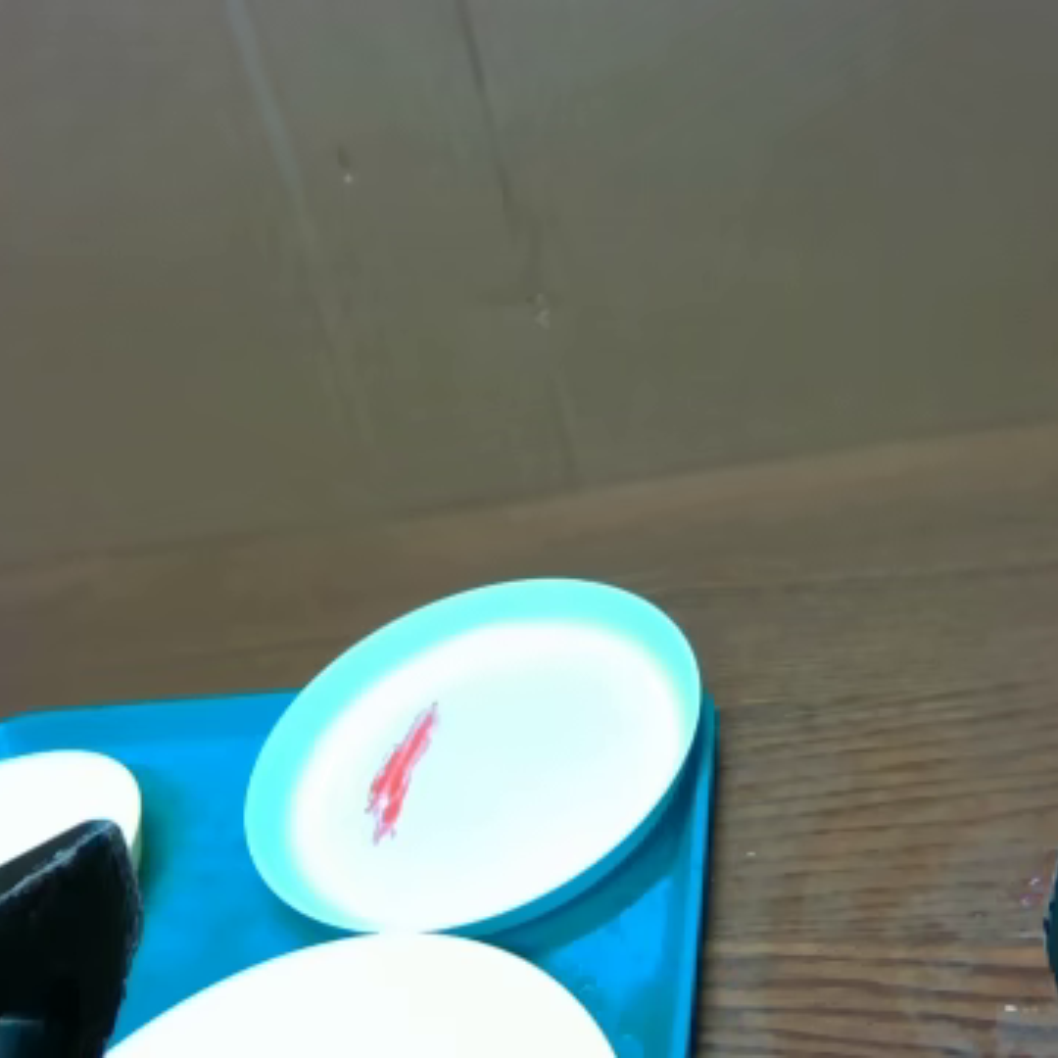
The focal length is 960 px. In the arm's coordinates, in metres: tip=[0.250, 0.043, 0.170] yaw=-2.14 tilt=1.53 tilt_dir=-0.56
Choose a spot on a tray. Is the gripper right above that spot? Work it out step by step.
Tray: pixel (618, 941)
Going straight down, the gripper lands: below the picture
Offset right in the picture ≈ -0.034 m
Offset up in the picture ≈ 0.143 m
Picture right, in the arm's axes = (cos(yaw), sin(yaw)) = (cos(-2.14), sin(-2.14)) = (-0.539, -0.842)
Picture up, in the arm's axes = (-sin(yaw), cos(yaw)) = (0.842, -0.539)
Move = offset right × picture right + offset up × picture up = -0.034 × (-0.539, -0.842) + 0.143 × (0.842, -0.539) = (0.139, -0.048) m
Goal = tip + move = (0.250, 0.043) + (0.139, -0.048) = (0.389, -0.005) m
Length of the move = √(0.139² + (-0.048)²) = 0.147 m
Lined up (within 0.02 m)? 0.147 ≥ 0.02, so no
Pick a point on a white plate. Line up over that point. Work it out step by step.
White plate: pixel (468, 762)
Going straight down, the gripper lands: below the picture
Offset right in the picture ≈ -0.093 m
Offset up in the picture ≈ 0.236 m
Picture right, in the arm's axes = (cos(yaw), sin(yaw)) = (cos(-2.14), sin(-2.14)) = (-0.539, -0.842)
Picture up, in the arm's axes = (-sin(yaw), cos(yaw)) = (0.842, -0.539)
Move = offset right × picture right + offset up × picture up = -0.093 × (-0.539, -0.842) + 0.236 × (0.842, -0.539) = (0.249, -0.049) m
Goal = tip + move = (0.250, 0.043) + (0.249, -0.049) = (0.499, -0.006) m
Length of the move = √(0.249² + (-0.049)²) = 0.254 m
Lined up to begin with (within 0.02 m)? 0.254 ≥ 0.02, so no
